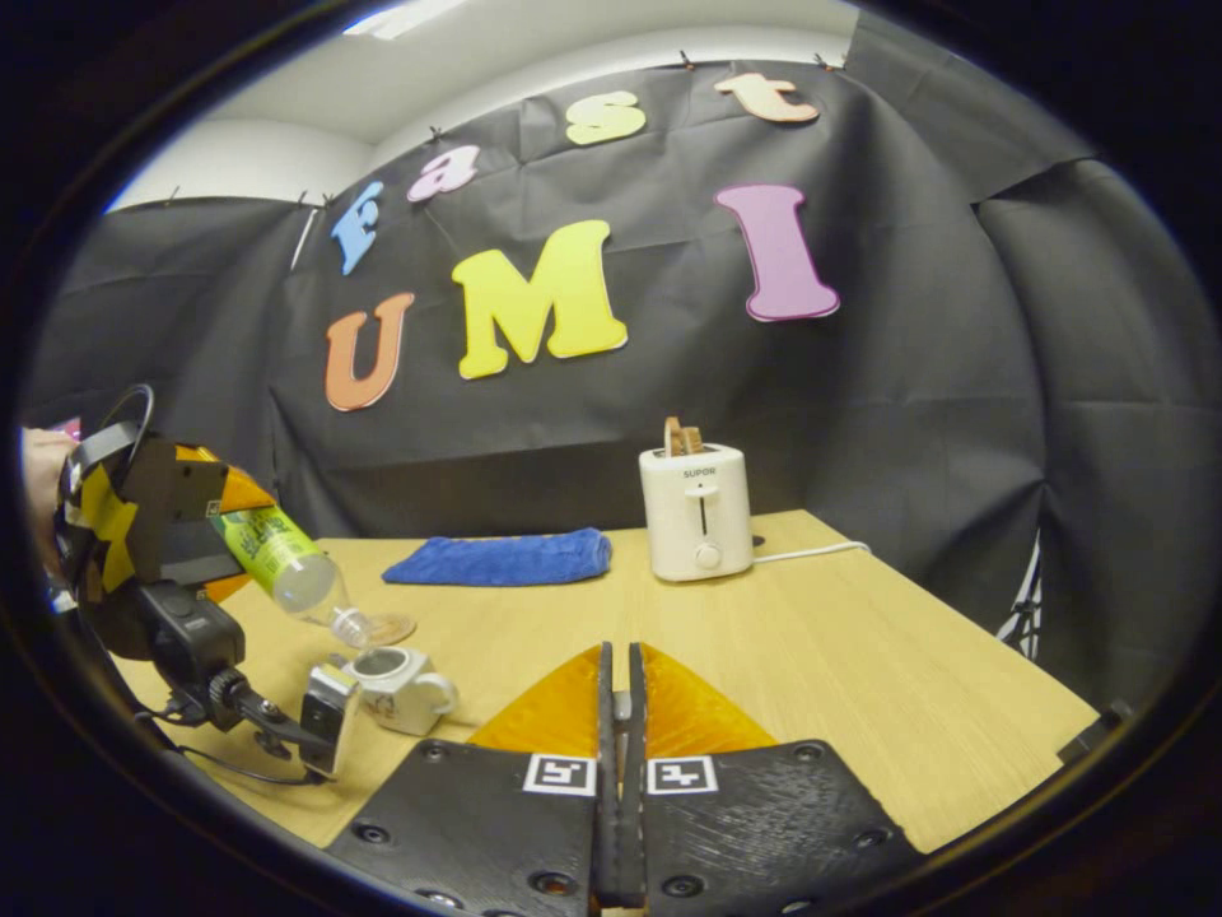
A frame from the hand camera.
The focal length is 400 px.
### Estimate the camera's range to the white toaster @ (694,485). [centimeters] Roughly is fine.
44 cm

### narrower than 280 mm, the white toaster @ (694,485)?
yep

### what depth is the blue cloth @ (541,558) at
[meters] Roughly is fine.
0.57 m

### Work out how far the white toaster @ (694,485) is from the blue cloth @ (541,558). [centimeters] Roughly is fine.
27 cm

